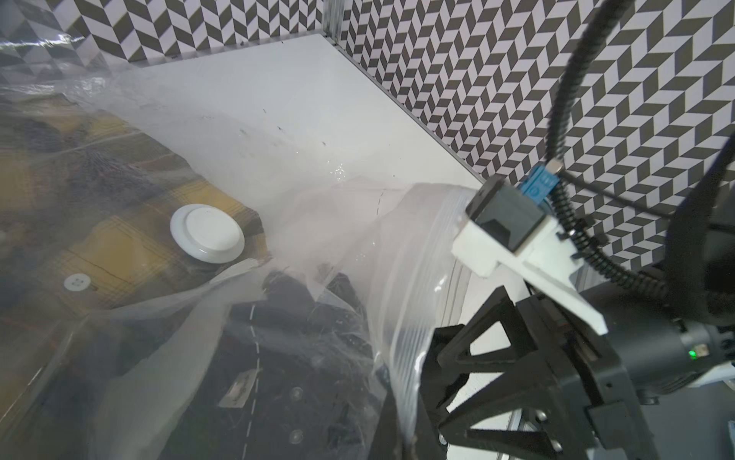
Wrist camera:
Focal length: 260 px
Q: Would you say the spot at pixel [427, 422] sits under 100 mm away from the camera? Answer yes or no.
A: yes
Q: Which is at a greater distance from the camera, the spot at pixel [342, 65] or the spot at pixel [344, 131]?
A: the spot at pixel [342, 65]
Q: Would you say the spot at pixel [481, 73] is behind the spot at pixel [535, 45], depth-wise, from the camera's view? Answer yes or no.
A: yes
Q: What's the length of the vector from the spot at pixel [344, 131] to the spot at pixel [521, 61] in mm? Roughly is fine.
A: around 338 mm
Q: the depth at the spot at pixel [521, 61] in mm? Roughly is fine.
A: around 462 mm
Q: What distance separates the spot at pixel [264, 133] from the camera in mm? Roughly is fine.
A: around 417 mm
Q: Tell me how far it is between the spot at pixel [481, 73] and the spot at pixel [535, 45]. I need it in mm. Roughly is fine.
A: around 95 mm
